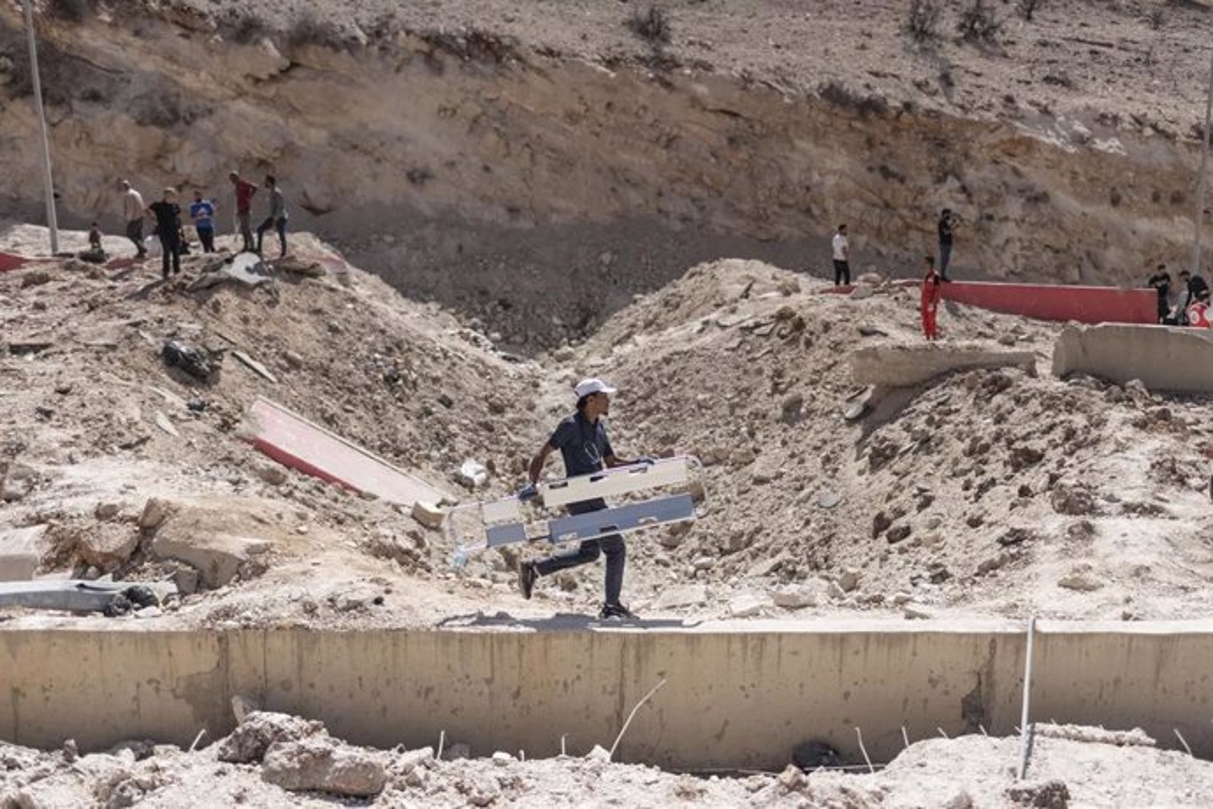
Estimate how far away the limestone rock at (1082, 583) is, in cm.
880.5
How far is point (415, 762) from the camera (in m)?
6.773
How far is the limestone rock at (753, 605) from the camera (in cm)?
829.7
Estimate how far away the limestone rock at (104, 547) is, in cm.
918.0
